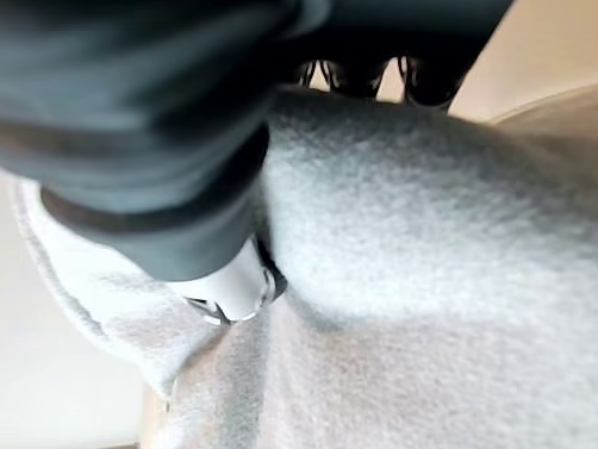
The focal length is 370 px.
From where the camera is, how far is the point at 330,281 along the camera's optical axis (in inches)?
4.22

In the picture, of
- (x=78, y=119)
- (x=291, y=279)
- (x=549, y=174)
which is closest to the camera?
(x=78, y=119)

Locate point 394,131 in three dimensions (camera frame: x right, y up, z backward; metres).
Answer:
(0.020, 0.019, -0.084)

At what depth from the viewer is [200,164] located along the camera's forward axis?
62mm

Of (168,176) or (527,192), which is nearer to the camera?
(168,176)

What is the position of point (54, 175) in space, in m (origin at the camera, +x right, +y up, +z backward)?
(-0.041, 0.008, -0.062)

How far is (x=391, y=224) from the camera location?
0.308ft

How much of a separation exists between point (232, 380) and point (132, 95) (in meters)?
0.10

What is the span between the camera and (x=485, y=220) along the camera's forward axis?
91mm

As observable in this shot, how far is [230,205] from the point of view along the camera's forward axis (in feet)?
0.25

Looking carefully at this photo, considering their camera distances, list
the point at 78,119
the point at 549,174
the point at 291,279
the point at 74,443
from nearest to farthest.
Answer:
the point at 78,119
the point at 549,174
the point at 291,279
the point at 74,443

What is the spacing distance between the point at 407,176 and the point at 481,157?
0.049 feet

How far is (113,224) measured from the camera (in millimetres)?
72

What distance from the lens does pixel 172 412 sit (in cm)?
11.5

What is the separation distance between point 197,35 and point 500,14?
5.5cm

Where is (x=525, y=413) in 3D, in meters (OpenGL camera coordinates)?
(0.063, -0.052, -0.104)

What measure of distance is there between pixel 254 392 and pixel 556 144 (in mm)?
106

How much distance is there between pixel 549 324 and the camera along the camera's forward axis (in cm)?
10.2

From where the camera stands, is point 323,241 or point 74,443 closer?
point 323,241

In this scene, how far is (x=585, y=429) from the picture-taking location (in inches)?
3.85

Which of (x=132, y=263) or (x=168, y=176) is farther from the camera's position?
(x=132, y=263)

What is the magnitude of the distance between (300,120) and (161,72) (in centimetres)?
3.9

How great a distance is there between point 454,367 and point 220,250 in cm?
7.6
